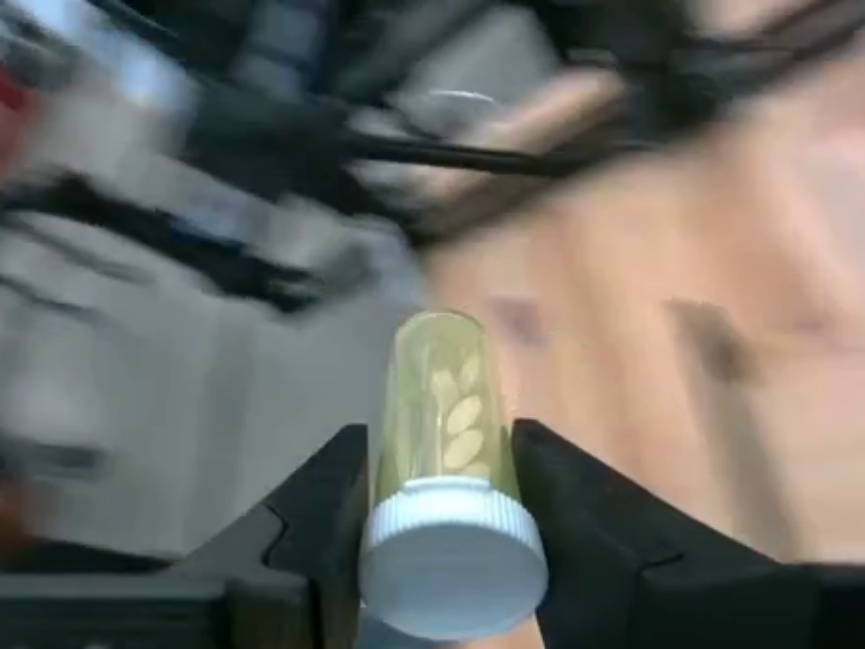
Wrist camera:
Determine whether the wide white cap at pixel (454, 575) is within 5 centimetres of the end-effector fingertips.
yes
